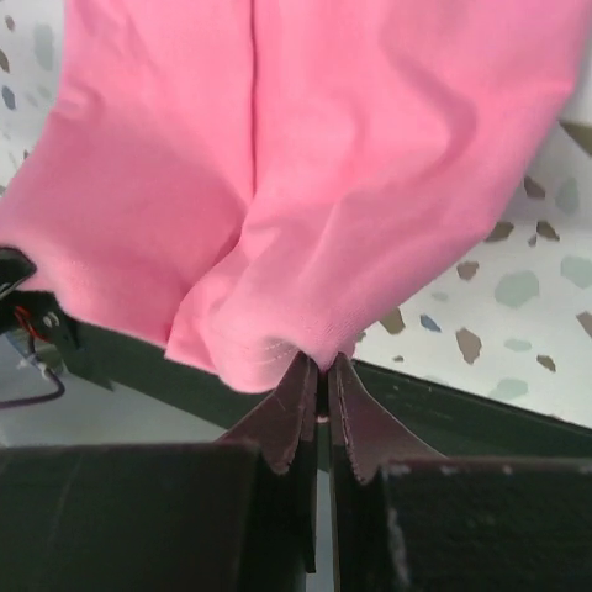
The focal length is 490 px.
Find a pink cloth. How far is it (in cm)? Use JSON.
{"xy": [250, 173], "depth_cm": 22.3}
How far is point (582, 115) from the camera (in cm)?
16.1
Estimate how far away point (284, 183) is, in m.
0.206
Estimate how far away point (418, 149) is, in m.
0.173
